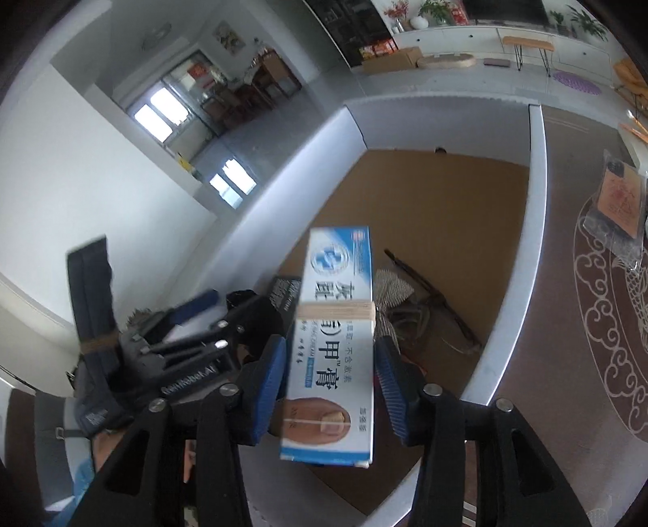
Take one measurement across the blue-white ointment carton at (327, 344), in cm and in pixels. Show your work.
Actual size ≈ 3.9 cm
Endpoints: (292, 341), (373, 348)
Size in pixels = √((373 − 292)² + (348 − 341)²) = 81 px
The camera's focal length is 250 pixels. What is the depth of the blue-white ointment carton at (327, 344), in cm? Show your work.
Distance from the camera = focal length × actual size / size in pixels = 250 × 3.9 / 81 = 12.0 cm
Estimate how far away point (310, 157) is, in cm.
32.4
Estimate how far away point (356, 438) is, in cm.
9.1
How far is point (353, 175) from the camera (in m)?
0.375
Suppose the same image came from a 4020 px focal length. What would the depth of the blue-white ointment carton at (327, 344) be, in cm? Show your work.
Distance from the camera = focal length × actual size / size in pixels = 4020 × 3.9 / 81 = 193.6 cm
